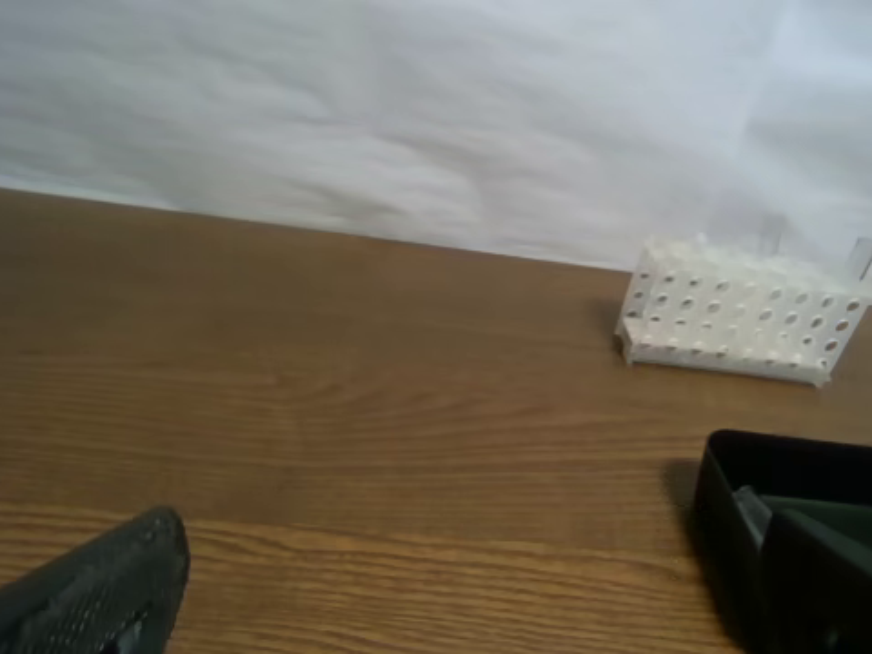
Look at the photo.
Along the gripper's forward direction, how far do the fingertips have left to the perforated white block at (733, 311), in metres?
0.360 metres
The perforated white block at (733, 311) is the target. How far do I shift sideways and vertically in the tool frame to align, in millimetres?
199 millimetres to the right / 120 millimetres down
